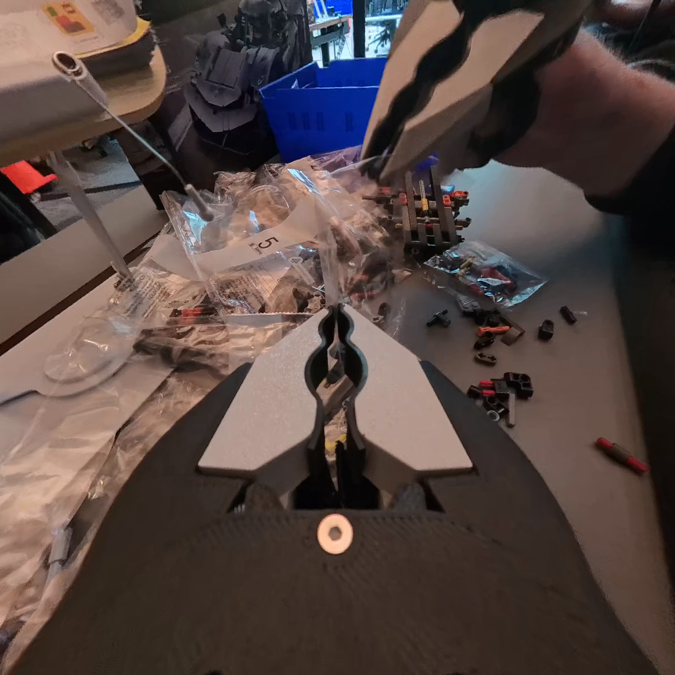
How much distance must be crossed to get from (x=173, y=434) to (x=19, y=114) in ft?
0.62

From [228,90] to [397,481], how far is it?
21.49 inches

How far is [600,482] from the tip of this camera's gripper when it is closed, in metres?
0.18

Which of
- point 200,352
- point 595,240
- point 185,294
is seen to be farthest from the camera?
point 595,240

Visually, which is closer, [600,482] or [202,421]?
[202,421]

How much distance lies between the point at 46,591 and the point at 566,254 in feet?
1.49

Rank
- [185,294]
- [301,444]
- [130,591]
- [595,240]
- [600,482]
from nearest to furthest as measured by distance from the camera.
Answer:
[130,591]
[301,444]
[600,482]
[185,294]
[595,240]

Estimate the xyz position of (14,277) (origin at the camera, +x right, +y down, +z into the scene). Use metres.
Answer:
(-0.398, -0.073, 0.349)

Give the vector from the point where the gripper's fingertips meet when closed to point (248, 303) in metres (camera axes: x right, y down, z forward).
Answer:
(-0.077, -0.014, 0.091)

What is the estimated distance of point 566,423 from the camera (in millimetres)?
184

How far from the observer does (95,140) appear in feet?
9.59

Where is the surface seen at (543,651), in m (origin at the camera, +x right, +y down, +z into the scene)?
(0.027, 0.042, 0.038)

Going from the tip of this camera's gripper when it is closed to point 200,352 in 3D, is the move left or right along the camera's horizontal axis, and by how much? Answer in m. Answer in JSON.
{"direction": "left", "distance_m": 0.106}

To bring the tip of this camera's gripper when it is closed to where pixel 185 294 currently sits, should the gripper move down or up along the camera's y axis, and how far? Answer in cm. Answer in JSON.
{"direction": "up", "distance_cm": 2.6}

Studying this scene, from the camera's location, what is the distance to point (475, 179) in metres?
0.40

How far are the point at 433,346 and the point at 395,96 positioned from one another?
0.541 ft

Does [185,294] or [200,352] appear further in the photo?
[185,294]

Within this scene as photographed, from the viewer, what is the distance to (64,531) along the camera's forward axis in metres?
0.15

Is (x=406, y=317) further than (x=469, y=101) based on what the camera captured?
Yes

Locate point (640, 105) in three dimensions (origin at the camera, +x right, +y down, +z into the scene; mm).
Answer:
(200, -153, 187)

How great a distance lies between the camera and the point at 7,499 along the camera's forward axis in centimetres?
18.1

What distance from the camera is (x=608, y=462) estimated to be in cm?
16.8

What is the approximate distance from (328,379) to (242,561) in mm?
166

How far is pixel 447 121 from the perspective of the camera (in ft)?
0.47

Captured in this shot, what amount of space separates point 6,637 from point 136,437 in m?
0.10

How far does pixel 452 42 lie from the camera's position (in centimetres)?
15.4

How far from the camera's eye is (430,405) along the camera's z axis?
0.08 meters
